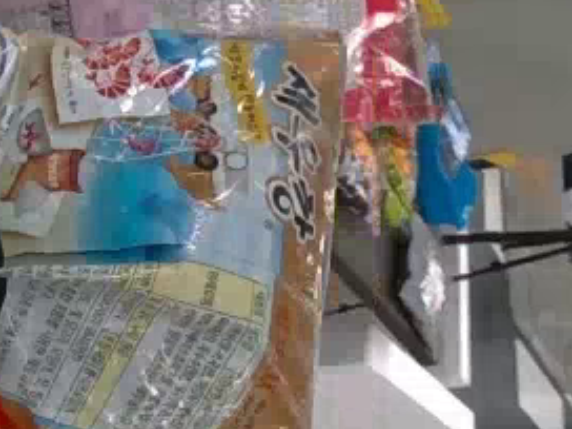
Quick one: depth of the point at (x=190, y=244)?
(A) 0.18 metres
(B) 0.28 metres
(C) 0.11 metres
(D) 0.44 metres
A
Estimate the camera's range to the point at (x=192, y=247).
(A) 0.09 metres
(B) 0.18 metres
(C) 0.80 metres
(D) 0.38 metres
B
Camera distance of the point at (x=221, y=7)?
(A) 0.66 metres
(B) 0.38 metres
B
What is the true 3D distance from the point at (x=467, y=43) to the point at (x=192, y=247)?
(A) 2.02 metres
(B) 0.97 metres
A
